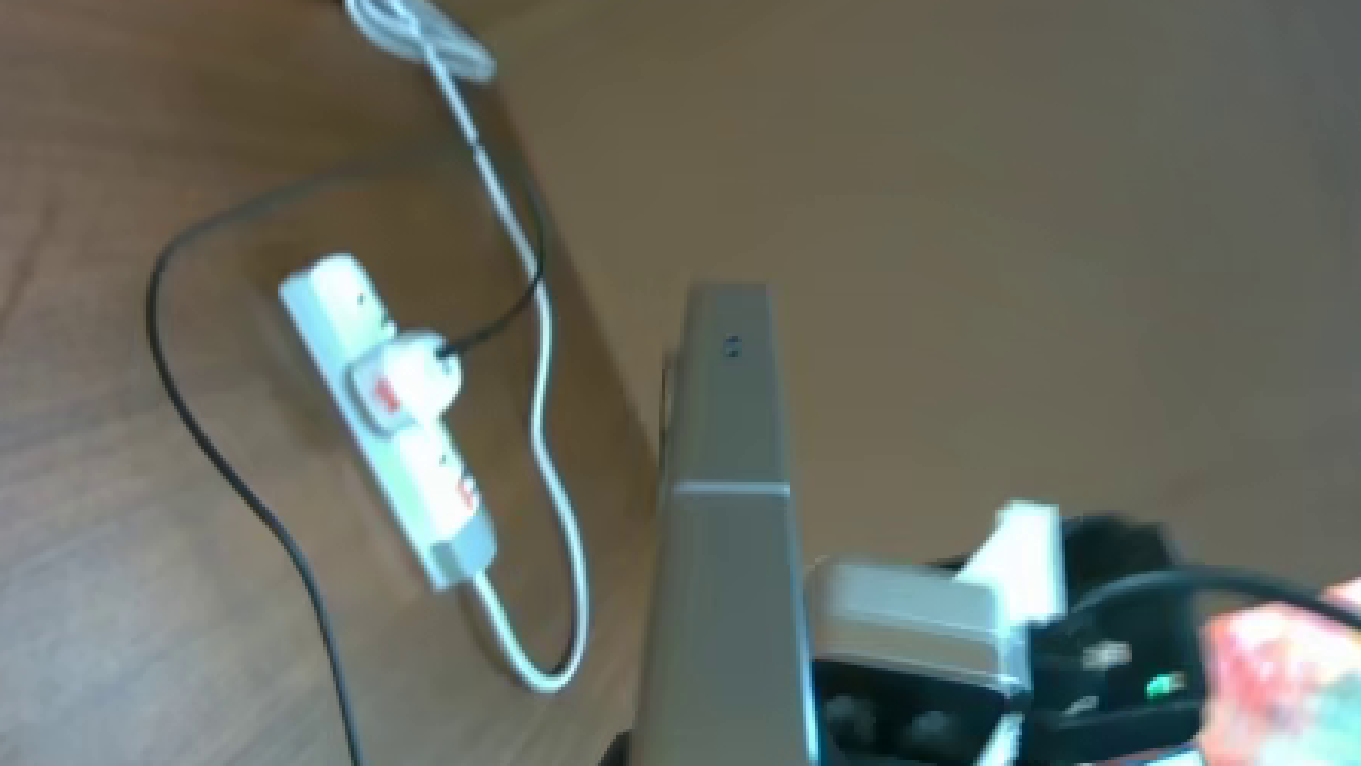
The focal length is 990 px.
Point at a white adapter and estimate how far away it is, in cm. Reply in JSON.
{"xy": [389, 373], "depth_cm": 53.9}
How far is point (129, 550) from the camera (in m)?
0.408
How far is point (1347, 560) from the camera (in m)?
0.916
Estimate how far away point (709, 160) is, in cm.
92.3
